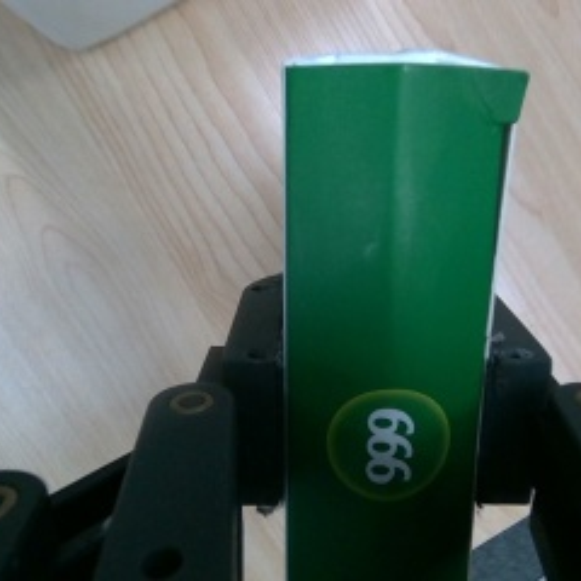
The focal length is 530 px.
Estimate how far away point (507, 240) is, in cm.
28.1
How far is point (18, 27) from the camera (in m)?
0.249
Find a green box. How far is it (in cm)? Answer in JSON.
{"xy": [398, 117], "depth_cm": 6.5}
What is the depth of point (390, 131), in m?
0.066
